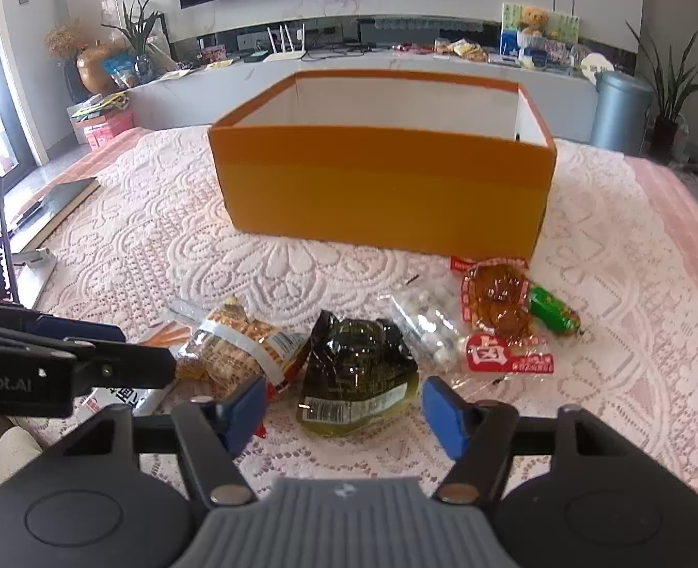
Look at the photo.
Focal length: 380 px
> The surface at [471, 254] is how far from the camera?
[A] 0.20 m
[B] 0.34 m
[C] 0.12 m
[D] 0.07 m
[B] 0.34 m
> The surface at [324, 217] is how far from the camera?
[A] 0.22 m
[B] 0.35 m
[B] 0.35 m
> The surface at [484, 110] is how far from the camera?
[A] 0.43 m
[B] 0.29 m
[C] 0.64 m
[A] 0.43 m
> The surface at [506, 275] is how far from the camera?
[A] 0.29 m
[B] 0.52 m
[A] 0.29 m
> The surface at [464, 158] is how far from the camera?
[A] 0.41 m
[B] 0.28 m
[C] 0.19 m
[B] 0.28 m
